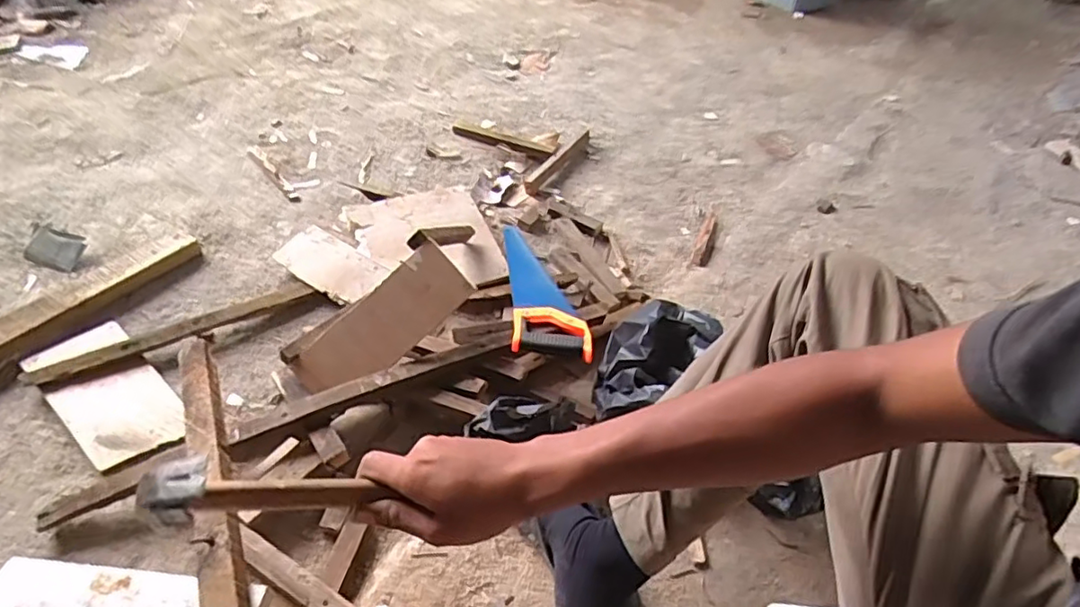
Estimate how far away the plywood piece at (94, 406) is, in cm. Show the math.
Edge pixels: (68, 340), (150, 452)
Physical size ≈ 21.0 cm
Apparent size = √((150 - 68)² + (452 - 340)²) = 139 px
Focal length ≈ 610 px
Distance = focal length · physical size / apparent size = 610 · 21.0 / 139 = 92.2 cm
